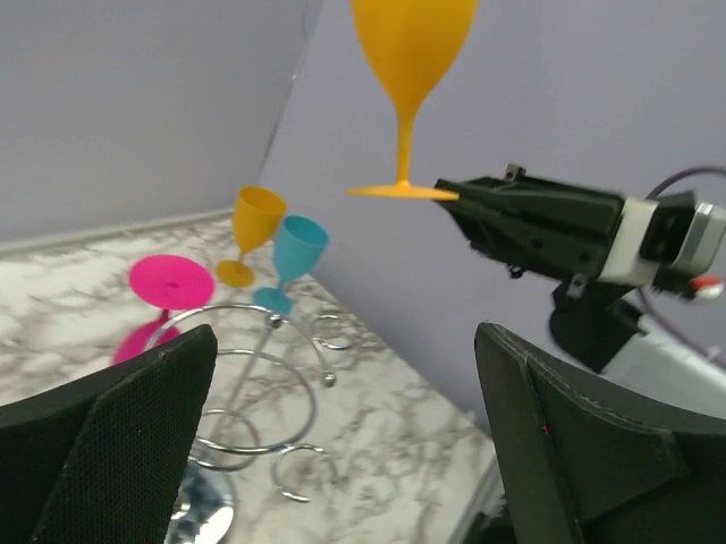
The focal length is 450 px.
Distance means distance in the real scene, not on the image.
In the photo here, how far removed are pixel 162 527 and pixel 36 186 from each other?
701mm

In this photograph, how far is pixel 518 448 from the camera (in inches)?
4.29

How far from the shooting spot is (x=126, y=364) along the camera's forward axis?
105mm

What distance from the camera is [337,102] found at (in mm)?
850

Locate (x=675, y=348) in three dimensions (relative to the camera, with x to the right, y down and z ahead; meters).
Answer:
(0.258, 0.059, 0.368)

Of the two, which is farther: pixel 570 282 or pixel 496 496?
pixel 496 496

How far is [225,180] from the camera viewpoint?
3.041ft

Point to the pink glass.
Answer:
(168,280)

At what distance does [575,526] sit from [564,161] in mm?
674

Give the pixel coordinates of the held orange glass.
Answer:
(408,51)

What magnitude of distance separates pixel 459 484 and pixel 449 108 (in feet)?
1.983

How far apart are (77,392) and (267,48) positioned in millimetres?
827

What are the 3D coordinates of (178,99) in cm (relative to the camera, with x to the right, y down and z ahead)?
(-30.5, -28.9, 71.3)

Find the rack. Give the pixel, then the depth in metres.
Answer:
(241, 387), 0.631 metres

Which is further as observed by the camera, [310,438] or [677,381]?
[310,438]

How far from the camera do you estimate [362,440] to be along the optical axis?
0.668m

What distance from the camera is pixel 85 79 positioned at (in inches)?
23.08

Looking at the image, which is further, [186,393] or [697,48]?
[697,48]

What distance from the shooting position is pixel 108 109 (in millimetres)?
637

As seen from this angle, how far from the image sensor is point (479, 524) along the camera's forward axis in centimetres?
62.8
